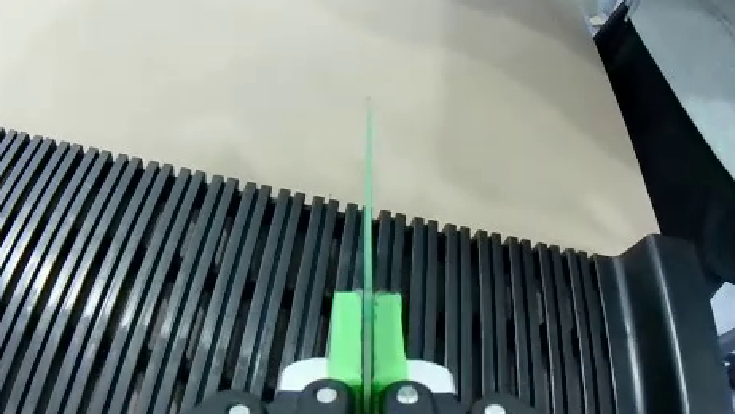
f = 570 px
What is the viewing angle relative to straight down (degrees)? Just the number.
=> 40
